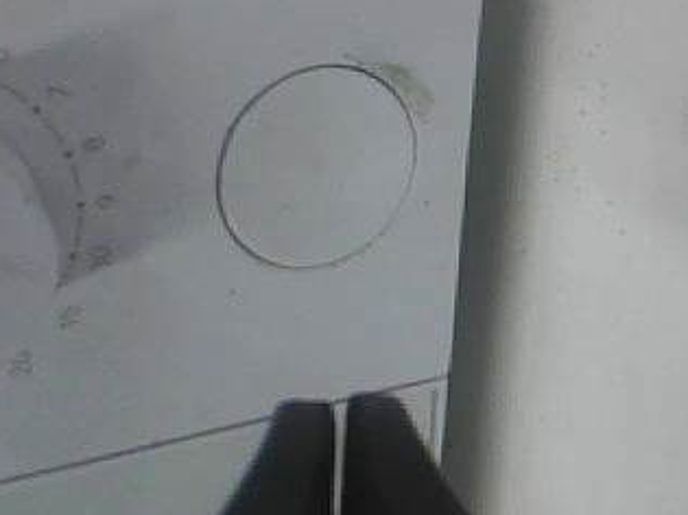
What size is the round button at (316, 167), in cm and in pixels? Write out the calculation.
Actual size ≈ 3.5 cm
Opposite edges: (316, 66), (316, 267)
Apparent size = 267 − 66 = 201 px
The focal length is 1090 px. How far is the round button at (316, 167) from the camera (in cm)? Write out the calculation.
Depth = focal length × actual size ÷ apparent size = 1090 × 3.5 ÷ 201 = 19.0 cm
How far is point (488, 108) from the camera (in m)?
0.21
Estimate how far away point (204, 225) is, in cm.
17.2
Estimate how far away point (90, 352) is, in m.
0.17
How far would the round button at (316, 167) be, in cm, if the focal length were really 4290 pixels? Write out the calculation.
Depth = focal length × actual size ÷ apparent size = 4290 × 3.5 ÷ 201 = 74.7 cm
